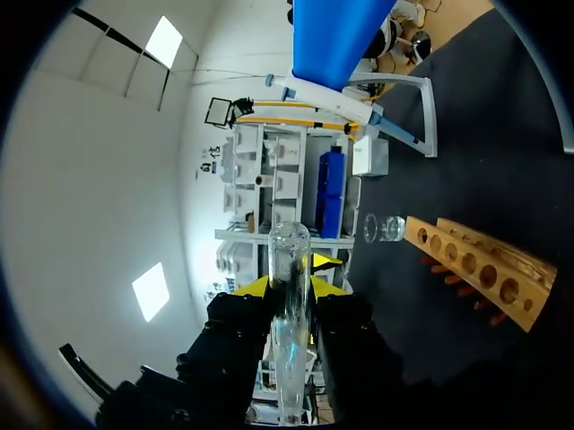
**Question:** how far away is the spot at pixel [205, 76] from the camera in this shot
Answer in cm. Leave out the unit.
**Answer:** 207.2

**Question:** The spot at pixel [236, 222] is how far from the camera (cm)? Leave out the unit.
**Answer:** 238.3

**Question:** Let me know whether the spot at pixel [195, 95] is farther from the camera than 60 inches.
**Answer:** Yes

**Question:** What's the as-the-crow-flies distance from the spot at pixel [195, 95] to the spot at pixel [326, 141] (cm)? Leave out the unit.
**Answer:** 201.2

